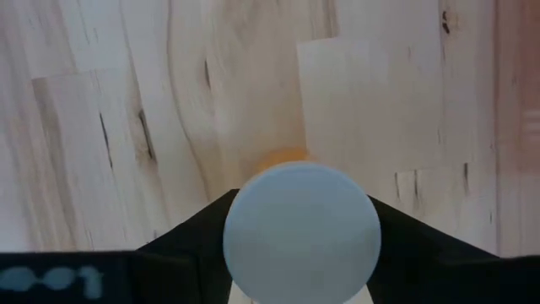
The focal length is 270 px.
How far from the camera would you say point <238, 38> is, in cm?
13.2cm
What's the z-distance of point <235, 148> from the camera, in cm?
14.0cm
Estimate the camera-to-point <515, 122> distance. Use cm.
13.8cm
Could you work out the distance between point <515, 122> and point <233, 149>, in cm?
14.4cm
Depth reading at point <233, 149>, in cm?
14.0cm
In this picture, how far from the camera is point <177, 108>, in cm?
13.7cm
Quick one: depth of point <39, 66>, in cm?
13.3cm
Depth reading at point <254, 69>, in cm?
13.4cm
